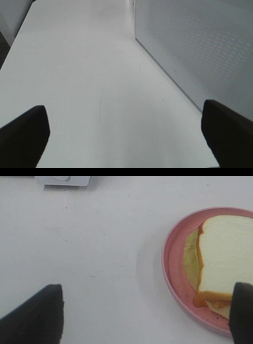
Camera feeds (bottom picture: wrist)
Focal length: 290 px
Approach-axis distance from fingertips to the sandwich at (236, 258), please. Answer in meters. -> 0.234 m
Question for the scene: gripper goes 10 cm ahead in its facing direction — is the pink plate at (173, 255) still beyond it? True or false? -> true
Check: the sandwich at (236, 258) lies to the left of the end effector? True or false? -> false
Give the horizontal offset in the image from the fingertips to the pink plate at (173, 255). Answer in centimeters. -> 4.5 cm to the right
